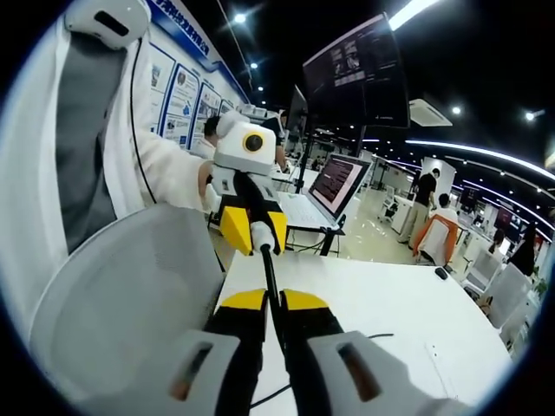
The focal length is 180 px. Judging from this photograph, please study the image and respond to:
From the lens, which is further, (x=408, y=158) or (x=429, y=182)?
(x=408, y=158)

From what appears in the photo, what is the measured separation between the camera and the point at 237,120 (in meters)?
0.216

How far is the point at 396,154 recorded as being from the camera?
4.485 meters

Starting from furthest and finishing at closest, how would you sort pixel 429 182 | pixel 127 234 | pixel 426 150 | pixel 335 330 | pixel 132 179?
pixel 426 150 → pixel 429 182 → pixel 132 179 → pixel 127 234 → pixel 335 330

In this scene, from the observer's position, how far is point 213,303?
379 mm

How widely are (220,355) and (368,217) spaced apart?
4.620 meters

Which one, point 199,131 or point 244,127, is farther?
point 199,131

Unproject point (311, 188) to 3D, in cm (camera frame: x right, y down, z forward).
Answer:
(16.5, -9.4, 85.1)

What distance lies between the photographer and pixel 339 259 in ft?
2.218

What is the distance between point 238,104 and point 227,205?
14.734 feet

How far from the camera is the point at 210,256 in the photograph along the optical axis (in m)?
0.418

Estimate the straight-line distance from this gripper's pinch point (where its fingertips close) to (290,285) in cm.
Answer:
39.8

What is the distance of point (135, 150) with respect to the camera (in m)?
0.245

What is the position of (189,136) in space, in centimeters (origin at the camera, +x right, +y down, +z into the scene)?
(-124.5, -102.6, 225.2)

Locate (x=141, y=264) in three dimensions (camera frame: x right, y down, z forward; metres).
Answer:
(-0.212, 0.089, 0.219)

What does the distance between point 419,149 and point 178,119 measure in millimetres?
6065

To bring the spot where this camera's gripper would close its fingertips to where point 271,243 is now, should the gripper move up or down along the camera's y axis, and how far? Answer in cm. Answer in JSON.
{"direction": "up", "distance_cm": 3.3}

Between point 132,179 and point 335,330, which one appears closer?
point 335,330

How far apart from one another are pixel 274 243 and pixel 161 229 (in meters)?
0.238

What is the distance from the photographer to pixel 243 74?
3.082m

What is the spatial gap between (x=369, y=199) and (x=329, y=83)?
5.114 m

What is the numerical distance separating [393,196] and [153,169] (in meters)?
4.590

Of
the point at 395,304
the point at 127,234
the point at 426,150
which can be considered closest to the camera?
the point at 127,234

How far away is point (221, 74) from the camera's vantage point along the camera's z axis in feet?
8.113

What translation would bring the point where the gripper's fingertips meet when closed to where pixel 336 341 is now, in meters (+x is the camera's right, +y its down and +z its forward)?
(0.018, -0.013, -0.074)

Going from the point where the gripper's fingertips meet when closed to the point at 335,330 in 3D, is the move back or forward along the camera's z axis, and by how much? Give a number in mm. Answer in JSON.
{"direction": "back", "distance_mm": 65}

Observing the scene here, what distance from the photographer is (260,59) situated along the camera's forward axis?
8.297 ft
